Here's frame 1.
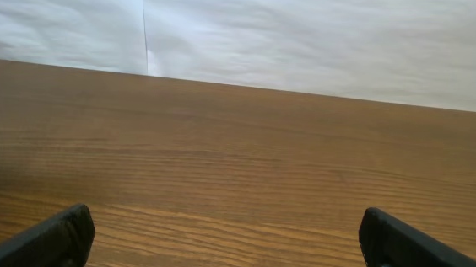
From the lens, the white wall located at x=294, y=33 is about 22.4 in away.
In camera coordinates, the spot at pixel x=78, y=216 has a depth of 3.4 in.
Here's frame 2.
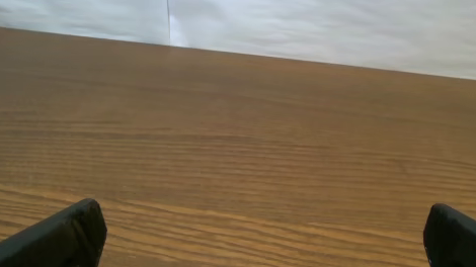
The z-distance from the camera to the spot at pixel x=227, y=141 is 16.1 in.
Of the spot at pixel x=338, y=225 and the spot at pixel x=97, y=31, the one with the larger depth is the spot at pixel x=97, y=31.
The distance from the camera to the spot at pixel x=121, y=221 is 12.1 in.
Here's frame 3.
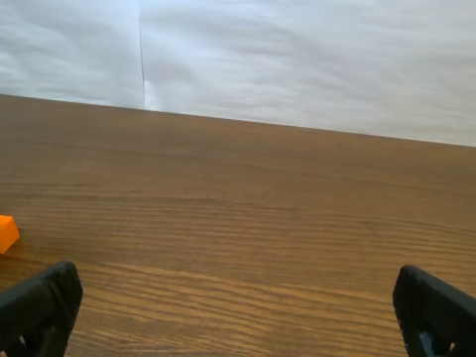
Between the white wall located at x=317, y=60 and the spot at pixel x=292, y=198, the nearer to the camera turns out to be the spot at pixel x=292, y=198.
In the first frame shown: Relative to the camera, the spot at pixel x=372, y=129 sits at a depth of 20.7 in.
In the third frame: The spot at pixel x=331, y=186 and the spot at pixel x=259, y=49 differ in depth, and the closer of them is the spot at pixel x=331, y=186.
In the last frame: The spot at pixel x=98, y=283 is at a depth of 11.5 in.
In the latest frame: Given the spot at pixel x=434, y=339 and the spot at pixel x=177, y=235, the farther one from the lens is the spot at pixel x=177, y=235.
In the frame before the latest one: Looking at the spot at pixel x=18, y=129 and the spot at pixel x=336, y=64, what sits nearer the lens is the spot at pixel x=18, y=129.
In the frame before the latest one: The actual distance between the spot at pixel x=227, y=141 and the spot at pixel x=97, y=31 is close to 16.5 in.
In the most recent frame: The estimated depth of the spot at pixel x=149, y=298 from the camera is 11.1 in.
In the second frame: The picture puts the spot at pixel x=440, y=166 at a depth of 15.0 in.
